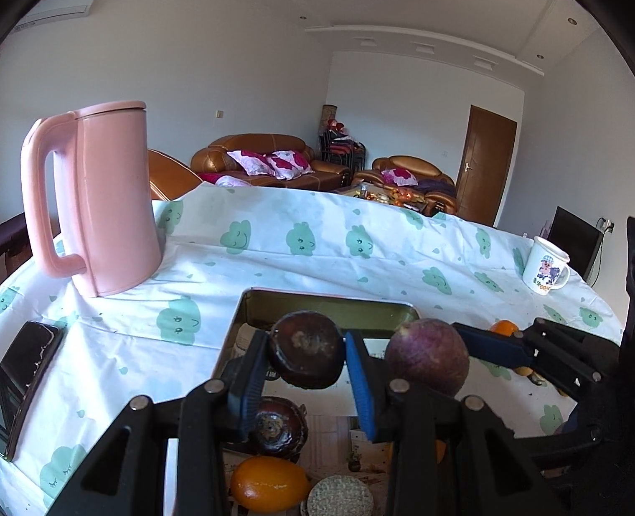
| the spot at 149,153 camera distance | 3.4 feet |
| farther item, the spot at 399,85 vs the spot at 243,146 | The spot at 399,85 |
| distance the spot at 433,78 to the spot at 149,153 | 14.4 feet |
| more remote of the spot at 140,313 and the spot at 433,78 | The spot at 433,78 |
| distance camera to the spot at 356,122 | 13.5 feet |
